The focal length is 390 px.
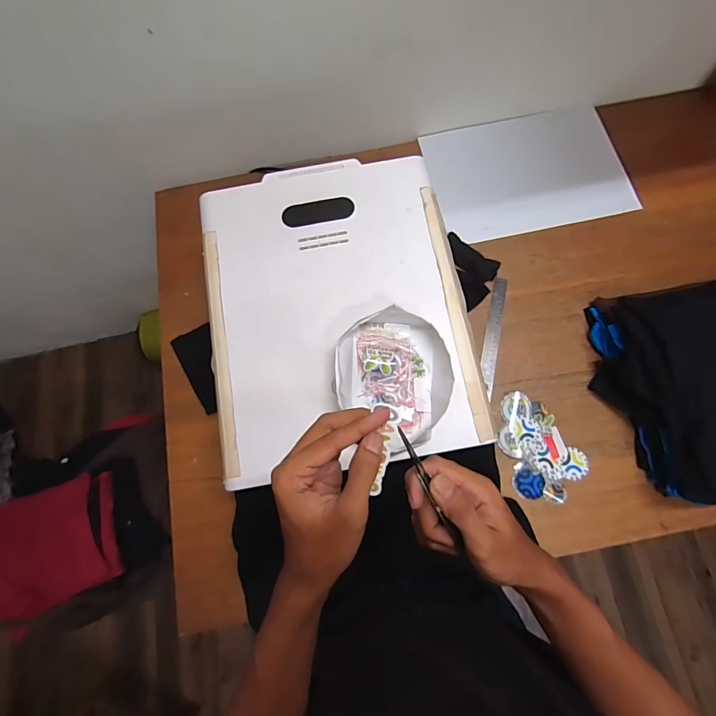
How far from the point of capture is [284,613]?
0.291 meters

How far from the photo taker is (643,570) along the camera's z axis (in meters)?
1.355

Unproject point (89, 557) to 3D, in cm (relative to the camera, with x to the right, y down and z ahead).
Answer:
(-55.3, 41.0, 81.2)

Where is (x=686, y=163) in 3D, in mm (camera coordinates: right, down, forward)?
(738, -437, 887)

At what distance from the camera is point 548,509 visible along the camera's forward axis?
68.7 cm

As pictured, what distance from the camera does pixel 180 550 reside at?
684mm

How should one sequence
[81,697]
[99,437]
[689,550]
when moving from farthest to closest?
[689,550], [81,697], [99,437]

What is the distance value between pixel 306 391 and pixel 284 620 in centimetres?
33.9

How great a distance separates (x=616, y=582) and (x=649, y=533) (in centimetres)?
91.7

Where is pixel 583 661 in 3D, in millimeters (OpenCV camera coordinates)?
(187, 253, 328)

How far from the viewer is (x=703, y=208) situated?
2.894ft

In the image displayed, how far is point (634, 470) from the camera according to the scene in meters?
0.708

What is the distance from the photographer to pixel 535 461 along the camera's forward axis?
70.7cm

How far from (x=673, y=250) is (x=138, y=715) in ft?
6.548

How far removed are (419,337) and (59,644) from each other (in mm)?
1629

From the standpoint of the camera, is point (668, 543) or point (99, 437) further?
point (668, 543)

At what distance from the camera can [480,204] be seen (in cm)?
95.5

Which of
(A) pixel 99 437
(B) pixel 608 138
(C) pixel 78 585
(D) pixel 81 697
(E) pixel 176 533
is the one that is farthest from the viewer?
(D) pixel 81 697

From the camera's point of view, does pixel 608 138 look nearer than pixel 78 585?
No

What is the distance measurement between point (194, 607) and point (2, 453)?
1404 mm

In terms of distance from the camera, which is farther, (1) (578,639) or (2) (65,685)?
(2) (65,685)

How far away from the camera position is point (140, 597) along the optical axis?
1.340 metres

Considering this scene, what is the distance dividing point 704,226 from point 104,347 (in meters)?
1.970
